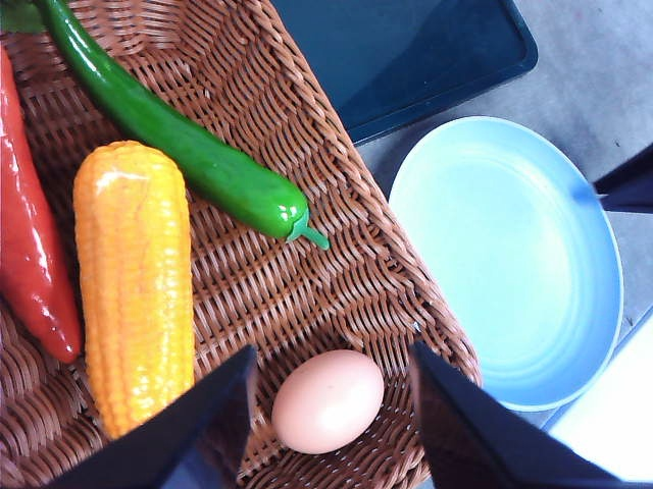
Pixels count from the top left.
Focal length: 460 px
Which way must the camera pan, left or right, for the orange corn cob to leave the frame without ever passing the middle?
Right
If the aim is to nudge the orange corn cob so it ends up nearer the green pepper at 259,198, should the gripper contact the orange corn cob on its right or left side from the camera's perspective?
Left
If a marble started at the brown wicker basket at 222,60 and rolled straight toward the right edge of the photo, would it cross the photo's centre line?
Yes
